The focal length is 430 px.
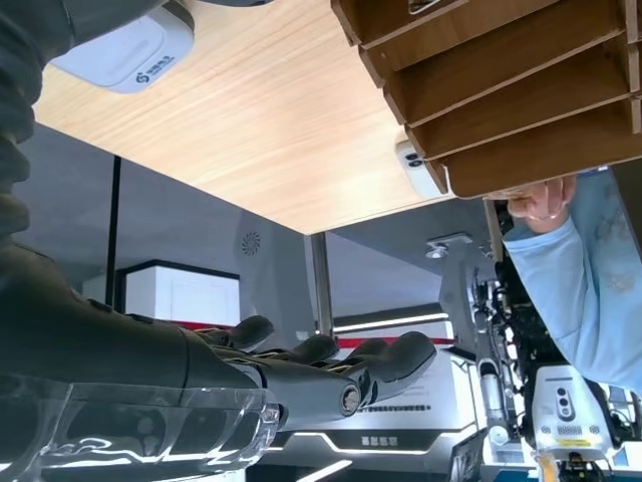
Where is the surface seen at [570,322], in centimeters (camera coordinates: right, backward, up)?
(45.6, -78.4, -15.0)

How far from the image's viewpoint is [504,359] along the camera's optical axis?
79.86 inches

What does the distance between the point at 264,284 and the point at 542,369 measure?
49.98 inches

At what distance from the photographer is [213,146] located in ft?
1.487

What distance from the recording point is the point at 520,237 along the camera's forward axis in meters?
0.801

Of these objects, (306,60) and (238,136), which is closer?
(306,60)

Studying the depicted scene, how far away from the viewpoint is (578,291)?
2.538 feet

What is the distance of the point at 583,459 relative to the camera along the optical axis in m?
1.753

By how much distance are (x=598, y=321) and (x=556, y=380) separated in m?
1.271

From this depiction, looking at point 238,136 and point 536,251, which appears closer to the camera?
point 238,136

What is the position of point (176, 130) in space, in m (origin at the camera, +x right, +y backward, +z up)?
(-0.140, -0.419, 0.107)

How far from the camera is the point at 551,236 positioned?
77.5cm

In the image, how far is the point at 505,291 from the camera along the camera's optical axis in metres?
2.143

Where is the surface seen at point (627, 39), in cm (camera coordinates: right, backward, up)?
(13.0, -18.2, 8.5)

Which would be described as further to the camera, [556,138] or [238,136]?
[238,136]

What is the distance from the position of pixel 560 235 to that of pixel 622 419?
1.494m

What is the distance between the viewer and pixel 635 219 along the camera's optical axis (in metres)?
0.266

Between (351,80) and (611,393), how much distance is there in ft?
6.681

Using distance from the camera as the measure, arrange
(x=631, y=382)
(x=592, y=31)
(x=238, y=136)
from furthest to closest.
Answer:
1. (x=631, y=382)
2. (x=238, y=136)
3. (x=592, y=31)

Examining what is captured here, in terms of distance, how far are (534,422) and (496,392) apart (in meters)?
0.211

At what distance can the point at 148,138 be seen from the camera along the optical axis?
42.9cm

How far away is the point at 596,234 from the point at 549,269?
0.347 ft

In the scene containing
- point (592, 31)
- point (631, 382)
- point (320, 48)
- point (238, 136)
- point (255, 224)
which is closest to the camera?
point (592, 31)
